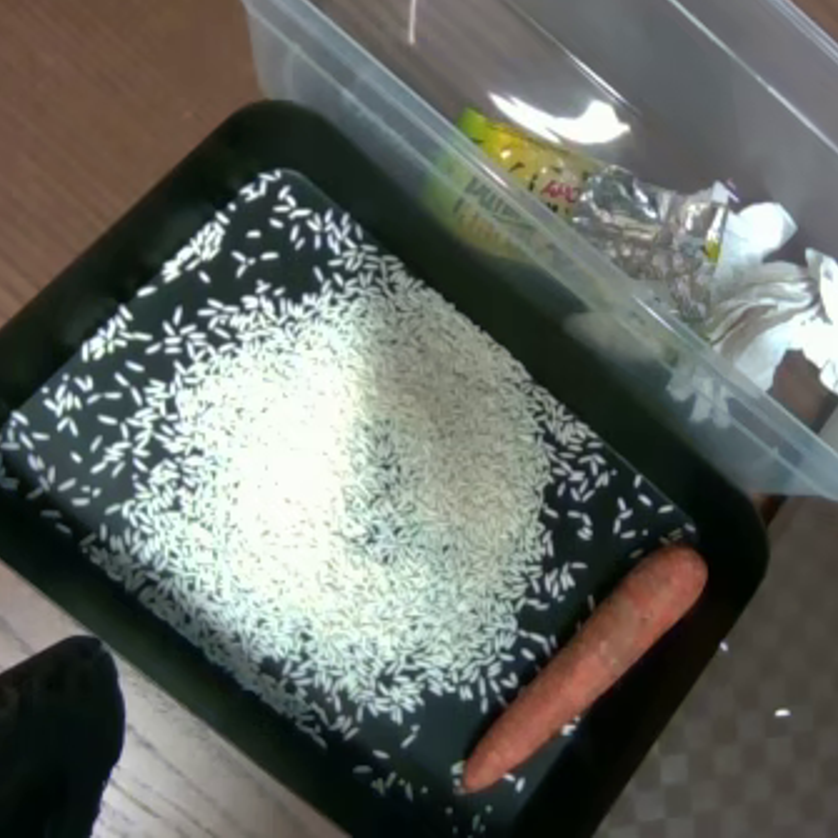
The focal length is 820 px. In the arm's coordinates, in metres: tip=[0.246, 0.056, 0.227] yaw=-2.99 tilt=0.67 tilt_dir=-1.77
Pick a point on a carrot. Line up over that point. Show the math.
Carrot: at (651, 601)
Spot straight below the gripper: (334, 570)
Offset right in the image ≈ 0.121 m
Offset up in the image ≈ -0.010 m
Image right, in the arm's axes = (cos(yaw), sin(yaw)) = (cos(-2.99), sin(-2.99)) = (-0.989, -0.151)
Image up, in the arm's axes = (-sin(yaw), cos(yaw)) = (0.151, -0.989)
Move = offset right × image right + offset up × image up = 0.121 × (-0.989, -0.151) + (-0.010) × (0.151, -0.989) = (-0.121, -0.008) m
Goal = tip + move = (0.246, 0.056) + (-0.121, -0.008) = (0.125, 0.048) m
Length of the move = √((-0.121)² + (-0.008)²) = 0.121 m
Lined up to begin with (within 0.02 m)? 0.121 ≥ 0.02, so no
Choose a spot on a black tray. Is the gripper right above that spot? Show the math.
Black tray: at (273, 136)
Spot straight below the gripper: (334, 570)
Offset right in the image ≈ -0.033 m
Offset up in the image ≈ 0.169 m
Image right, in the arm's axes = (cos(yaw), sin(yaw)) = (cos(-2.99), sin(-2.99)) = (-0.989, -0.151)
Image up, in the arm's axes = (-sin(yaw), cos(yaw)) = (0.151, -0.989)
Move = offset right × image right + offset up × image up = -0.033 × (-0.989, -0.151) + 0.169 × (0.151, -0.989) = (0.058, -0.162) m
Goal = tip + move = (0.246, 0.056) + (0.058, -0.162) = (0.304, -0.106) m
Length of the move = √(0.058² + (-0.162)²) = 0.172 m
Lined up (within 0.02 m)? 0.172 ≥ 0.02, so no
